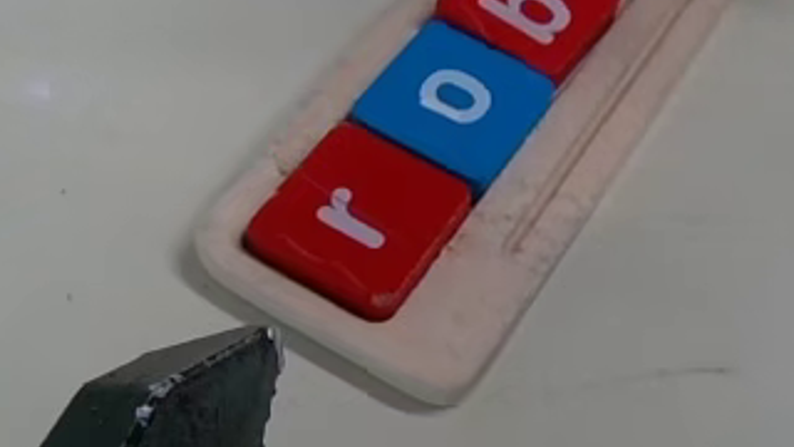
To reach the red block at column 363, row 214, which vertical direction in the picture must the blue block at column 462, row 103 travel? -> Down
Given a maximum jaw aperture of 0.02 meters, is the blue block at column 462, row 103 narrow enough to be grasped between the jaws? -> No
Does the red block at column 363, row 214 have a width below 0.08 meters? -> Yes
